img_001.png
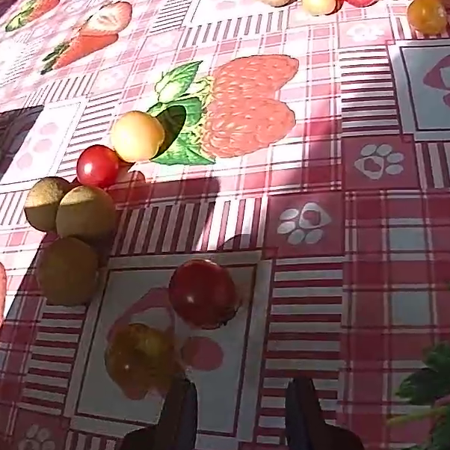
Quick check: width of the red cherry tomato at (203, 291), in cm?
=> It measures about 2.2 centimeters.
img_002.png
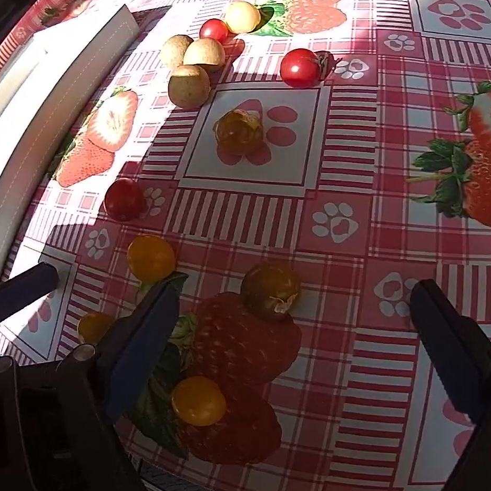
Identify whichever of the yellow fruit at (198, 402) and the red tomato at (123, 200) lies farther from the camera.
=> The more distant is the red tomato.
